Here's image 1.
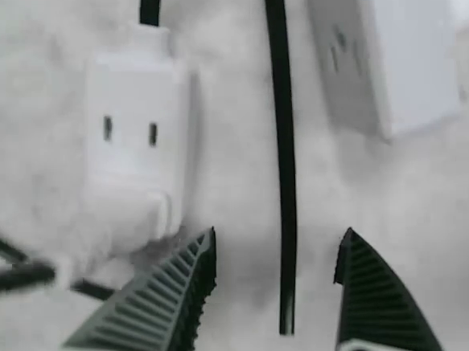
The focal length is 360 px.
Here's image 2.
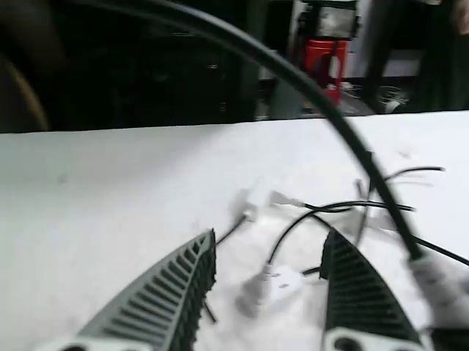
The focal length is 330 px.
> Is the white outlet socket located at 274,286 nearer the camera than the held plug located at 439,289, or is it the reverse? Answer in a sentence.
I'd say the held plug.
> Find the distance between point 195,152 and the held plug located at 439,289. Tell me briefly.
Best guess: 15.3 in.
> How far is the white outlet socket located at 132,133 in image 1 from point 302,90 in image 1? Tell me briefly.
Best guess: 2.2 in.
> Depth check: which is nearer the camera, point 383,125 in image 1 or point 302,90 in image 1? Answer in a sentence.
The nearer one is point 383,125 in image 1.
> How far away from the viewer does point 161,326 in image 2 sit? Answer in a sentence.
Point 161,326 in image 2 sits about 3.3 in away.
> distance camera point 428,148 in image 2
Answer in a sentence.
Point 428,148 in image 2 sits about 20.2 in away.
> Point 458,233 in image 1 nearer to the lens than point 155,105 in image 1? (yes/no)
No.
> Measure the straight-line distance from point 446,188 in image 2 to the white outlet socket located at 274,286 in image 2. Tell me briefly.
roughly 11.6 in
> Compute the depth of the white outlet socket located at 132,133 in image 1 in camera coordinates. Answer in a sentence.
That's 4.4 in.
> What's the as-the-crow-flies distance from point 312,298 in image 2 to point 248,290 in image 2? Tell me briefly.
Close to 2.5 in.
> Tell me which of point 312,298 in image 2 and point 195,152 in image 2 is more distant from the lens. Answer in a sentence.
That would be point 195,152 in image 2.
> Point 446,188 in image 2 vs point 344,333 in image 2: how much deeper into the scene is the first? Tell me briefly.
by 14.1 in
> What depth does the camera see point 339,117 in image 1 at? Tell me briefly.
4.5 in from the camera.
